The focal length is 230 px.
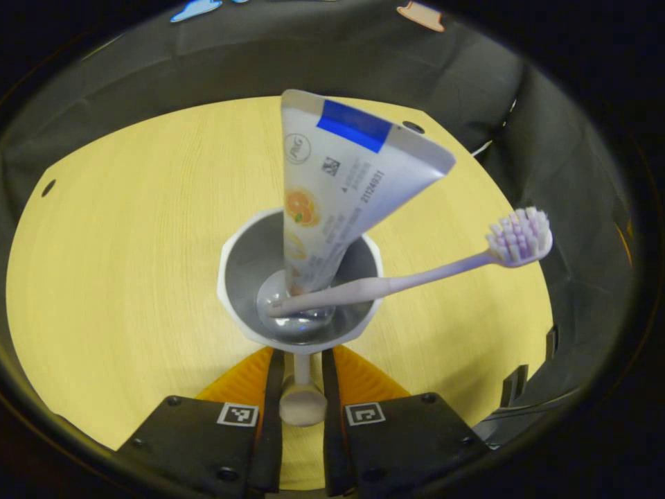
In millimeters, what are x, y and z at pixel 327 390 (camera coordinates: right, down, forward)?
(0, 77, 87)

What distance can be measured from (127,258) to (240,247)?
0.687ft

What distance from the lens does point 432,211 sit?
0.987 feet

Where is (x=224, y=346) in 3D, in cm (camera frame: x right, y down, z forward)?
(-10.0, 10.6, 17.3)

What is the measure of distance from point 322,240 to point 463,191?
1.292ft

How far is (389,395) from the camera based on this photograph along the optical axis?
0.265 feet

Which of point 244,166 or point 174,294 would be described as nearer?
point 174,294

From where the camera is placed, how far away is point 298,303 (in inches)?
4.38

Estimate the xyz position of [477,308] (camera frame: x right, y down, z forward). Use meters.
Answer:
(0.206, 0.088, 0.251)

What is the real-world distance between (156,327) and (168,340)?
0.071ft

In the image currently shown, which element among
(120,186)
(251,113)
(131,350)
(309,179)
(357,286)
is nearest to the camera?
(309,179)

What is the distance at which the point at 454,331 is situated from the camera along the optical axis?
22.9 cm

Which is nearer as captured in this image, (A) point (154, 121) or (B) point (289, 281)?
(B) point (289, 281)

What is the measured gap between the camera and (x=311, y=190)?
0.070 metres

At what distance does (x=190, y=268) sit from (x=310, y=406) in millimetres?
191

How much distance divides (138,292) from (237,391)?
0.625 feet

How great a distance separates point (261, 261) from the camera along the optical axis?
12.9 centimetres

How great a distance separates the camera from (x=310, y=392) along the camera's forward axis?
0.082 m

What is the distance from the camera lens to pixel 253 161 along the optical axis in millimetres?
254

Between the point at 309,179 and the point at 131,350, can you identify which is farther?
the point at 131,350

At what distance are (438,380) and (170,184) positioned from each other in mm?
434

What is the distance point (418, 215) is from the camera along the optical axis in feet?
0.942

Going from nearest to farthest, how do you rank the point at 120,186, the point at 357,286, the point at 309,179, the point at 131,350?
the point at 309,179 < the point at 357,286 < the point at 131,350 < the point at 120,186
